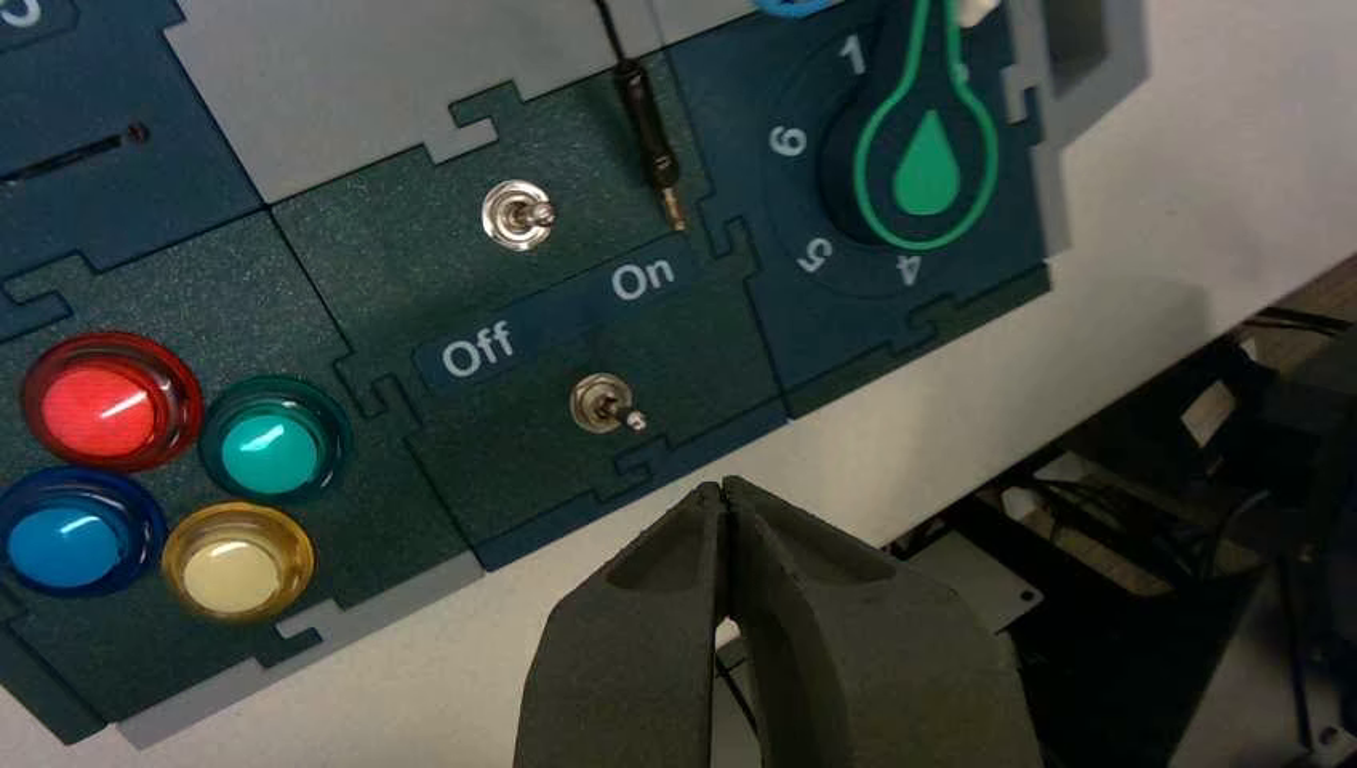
Q: Test: the top switch at column 519, row 215 width greater than 36 mm?
A: No
Q: What gripper opening do I need for the bottom switch at column 607, row 402 in mm?
A: 17 mm
Q: The top switch at column 519, row 215 — depth in mm?
A: 170 mm
